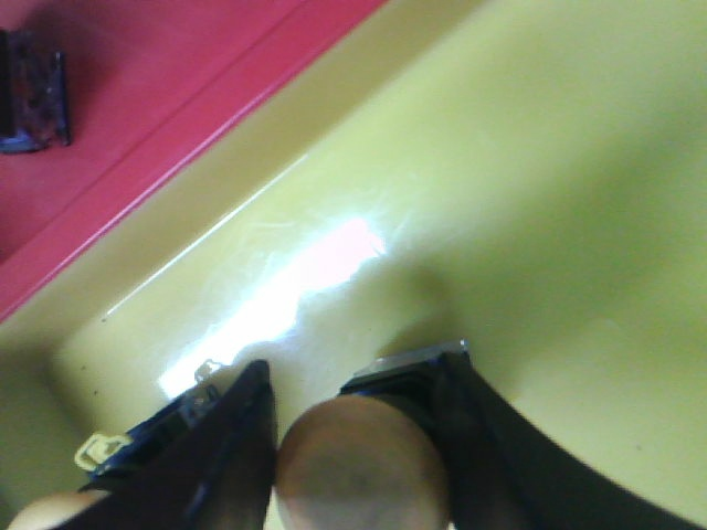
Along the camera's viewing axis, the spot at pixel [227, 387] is 196 mm out.
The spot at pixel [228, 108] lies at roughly 155 mm from the camera.
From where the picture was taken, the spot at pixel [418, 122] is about 177 mm away.
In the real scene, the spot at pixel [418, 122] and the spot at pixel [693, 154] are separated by 83 mm, point to point.
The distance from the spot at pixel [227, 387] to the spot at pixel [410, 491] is 115 mm.
